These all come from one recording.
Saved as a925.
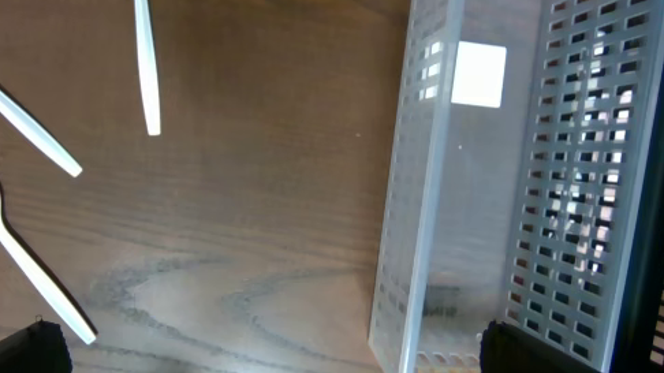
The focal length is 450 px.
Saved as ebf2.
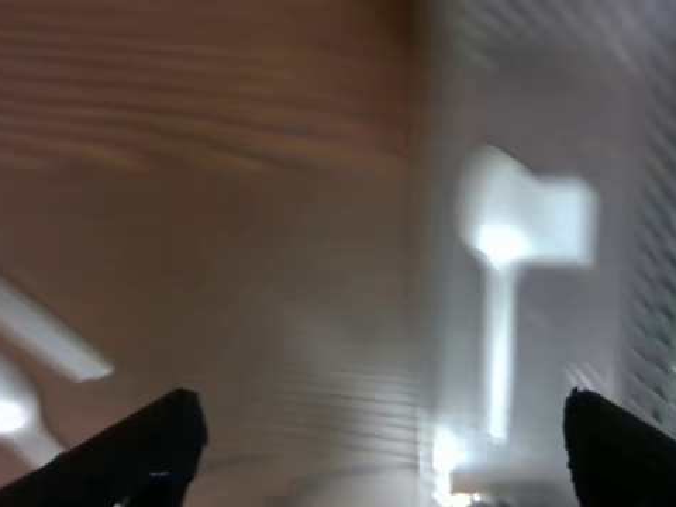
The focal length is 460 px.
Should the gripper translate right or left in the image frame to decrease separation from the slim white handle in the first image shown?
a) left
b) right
a

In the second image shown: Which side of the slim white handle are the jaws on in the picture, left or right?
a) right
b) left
b

